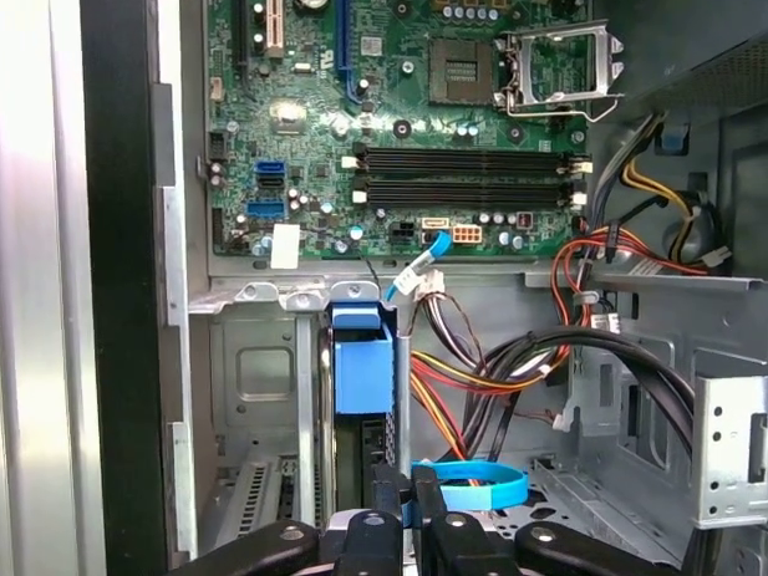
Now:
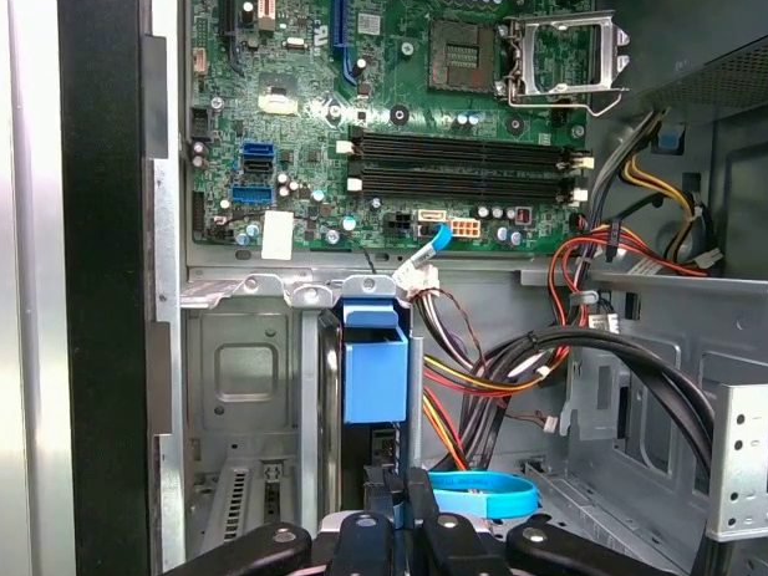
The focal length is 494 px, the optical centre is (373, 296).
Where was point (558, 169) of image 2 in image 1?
[558, 174]
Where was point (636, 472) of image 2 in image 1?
[639, 467]
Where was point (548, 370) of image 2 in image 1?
[549, 368]
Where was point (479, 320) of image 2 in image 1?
[488, 321]
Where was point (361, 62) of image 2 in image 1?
[364, 83]
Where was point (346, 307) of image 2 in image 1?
[335, 311]
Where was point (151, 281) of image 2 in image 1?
[163, 291]
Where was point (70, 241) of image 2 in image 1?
[94, 259]
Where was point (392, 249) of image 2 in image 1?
[399, 256]
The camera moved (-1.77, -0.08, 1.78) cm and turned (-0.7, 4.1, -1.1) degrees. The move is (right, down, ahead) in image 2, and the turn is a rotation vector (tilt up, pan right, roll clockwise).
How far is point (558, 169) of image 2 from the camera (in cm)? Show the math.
Match in image 1: (558, 174)
Lens distortion: small
Without the rotation = (558, 174) rotated by (0.7, -4.1, 1.1) degrees = (521, 174)
Disparity in x = 521 − 558 = -37 px
Pixels from centre = 521 − 373 = 148 px
Depth = (focal length × move right − pixels from centre × move ahead) / disparity = (494 × (-1.77) − 148 × 1.78) / (-37) = (-874.38 − 263.44) / (-37) = -1137.82 / (-37) = 30.8 cm
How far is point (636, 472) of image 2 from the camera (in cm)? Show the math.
Match in image 1: (639, 467)
Lens distortion: small
Without the rotation = (639, 467) rotated by (0.7, -4.1, 1.1) degrees = (591, 459)
Disparity in x = 591 − 636 = -45 px
Pixels from centre = 591 − 373 = 218 px
Depth = (focal length × move right − pixels from centre × move ahead) / disparity = (494 × (-1.77) − 218 × 1.78) / (-45) = (-874.38 − 388.04) / (-45) = -1262.42 / (-45) = 28.1 cm
